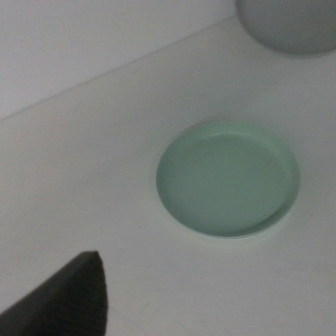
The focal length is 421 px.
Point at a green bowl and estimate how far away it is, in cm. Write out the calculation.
Pixel: (228, 177)
Edges: (156, 179), (299, 179)
Size in the image = 299 - 156 = 143 px
Actual size ≈ 18.9 cm
Depth = focal length × actual size / size in the image = 421 × 18.9 / 143 = 55.6 cm
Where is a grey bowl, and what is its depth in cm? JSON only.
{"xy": [304, 21], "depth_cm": 79.7}
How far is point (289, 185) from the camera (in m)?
0.559
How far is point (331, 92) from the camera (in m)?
0.676
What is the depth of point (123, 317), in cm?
45.4
